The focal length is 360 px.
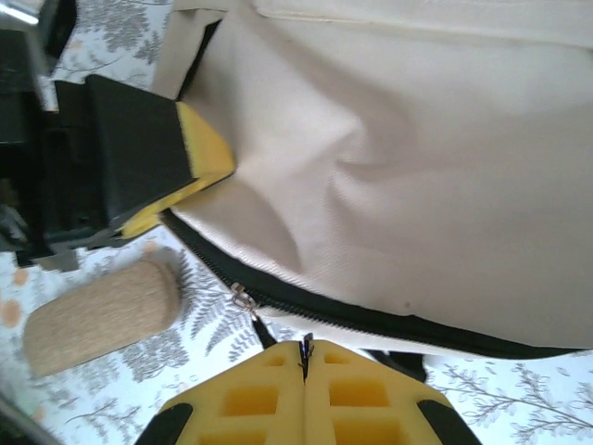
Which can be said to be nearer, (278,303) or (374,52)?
(278,303)

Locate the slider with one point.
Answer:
(242, 296)

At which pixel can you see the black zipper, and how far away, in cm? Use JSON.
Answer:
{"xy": [371, 320], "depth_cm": 17.8}

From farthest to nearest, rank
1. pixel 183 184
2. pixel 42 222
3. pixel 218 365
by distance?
pixel 218 365 > pixel 183 184 > pixel 42 222

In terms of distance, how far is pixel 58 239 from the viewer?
12.5 cm

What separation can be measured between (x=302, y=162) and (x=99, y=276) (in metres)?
0.238

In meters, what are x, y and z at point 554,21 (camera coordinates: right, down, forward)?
(0.141, -0.110, 0.197)

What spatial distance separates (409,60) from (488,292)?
149mm

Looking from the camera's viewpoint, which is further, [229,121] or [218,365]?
[218,365]

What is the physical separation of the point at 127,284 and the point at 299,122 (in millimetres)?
186

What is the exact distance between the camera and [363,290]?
7.61 inches

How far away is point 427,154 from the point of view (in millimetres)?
219

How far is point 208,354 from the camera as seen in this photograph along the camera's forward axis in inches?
11.23

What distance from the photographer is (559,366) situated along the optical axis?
0.680 feet

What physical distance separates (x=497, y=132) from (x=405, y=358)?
0.148 meters

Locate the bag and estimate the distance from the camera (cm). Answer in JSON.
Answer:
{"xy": [371, 204], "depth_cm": 21.2}

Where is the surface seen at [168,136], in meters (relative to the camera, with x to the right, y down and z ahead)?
(-0.052, -0.034, 0.144)

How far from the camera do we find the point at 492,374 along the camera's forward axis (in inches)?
8.60

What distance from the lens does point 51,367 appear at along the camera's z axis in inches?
11.76

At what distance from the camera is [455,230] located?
0.208m
